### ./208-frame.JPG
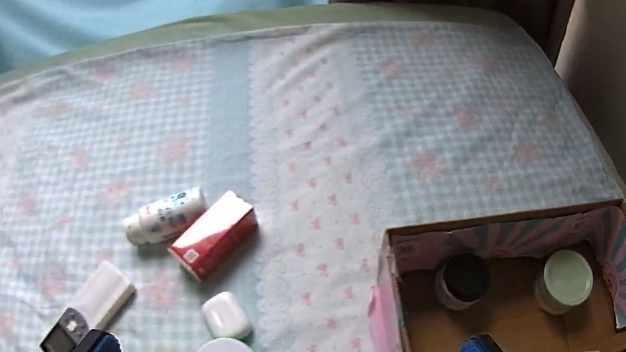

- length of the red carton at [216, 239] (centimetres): 10.6
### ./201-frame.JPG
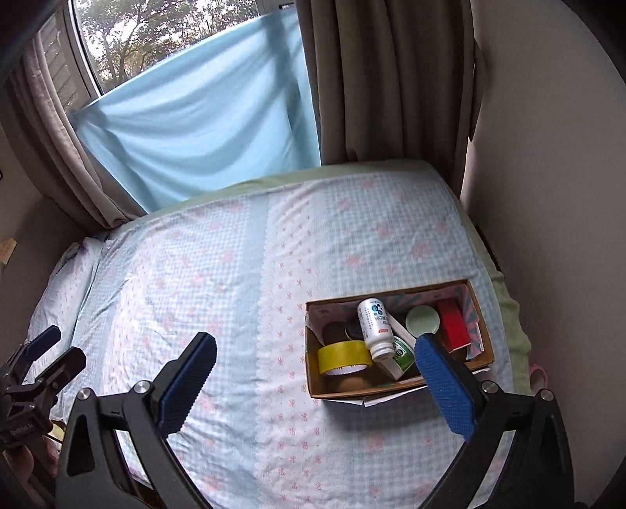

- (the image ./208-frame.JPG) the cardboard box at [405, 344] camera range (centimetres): 32.1
